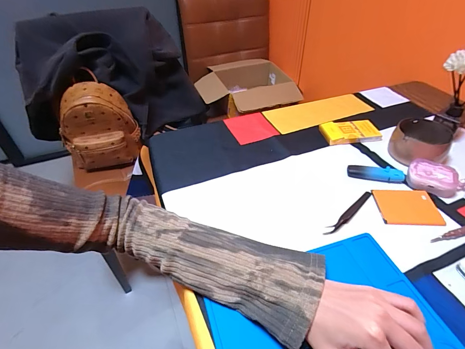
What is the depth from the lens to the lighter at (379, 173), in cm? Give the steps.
Opposite edges: (347, 169), (405, 177)
Actual size across the line of sight ≈ 9.5 cm
Size in pixels = √((405 - 347)² + (177 - 169)²) = 59 px
Focal length ≈ 280 px
Depth = focal length × actual size / size in pixels = 280 × 9.5 / 59 = 45.1 cm
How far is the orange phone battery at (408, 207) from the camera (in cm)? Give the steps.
Opposite edges: (371, 191), (445, 224)
Actual size across the line of sight ≈ 11.9 cm
Size in pixels = √((445 - 371)² + (224 - 191)²) = 81 px
Depth = focal length × actual size / size in pixels = 280 × 11.9 / 81 = 41.1 cm
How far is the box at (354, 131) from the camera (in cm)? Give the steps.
Opposite edges: (322, 134), (377, 128)
Actual size across the line of sight ≈ 10.7 cm
Size in pixels = √((377 - 322)² + (134 - 128)²) = 55 px
Depth = focal length × actual size / size in pixels = 280 × 10.7 / 55 = 54.5 cm
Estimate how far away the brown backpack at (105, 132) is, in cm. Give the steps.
Opposite edges: (96, 81), (96, 170)
Actual size across the line of sight ≈ 27.6 cm
Size in pixels = 170 - 81 = 89 px
Depth = focal length × actual size / size in pixels = 280 × 27.6 / 89 = 86.8 cm
